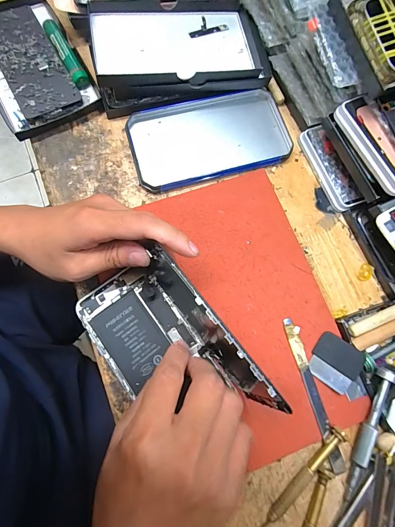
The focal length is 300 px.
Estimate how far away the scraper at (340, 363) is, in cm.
27.3
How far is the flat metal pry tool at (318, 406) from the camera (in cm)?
27.4
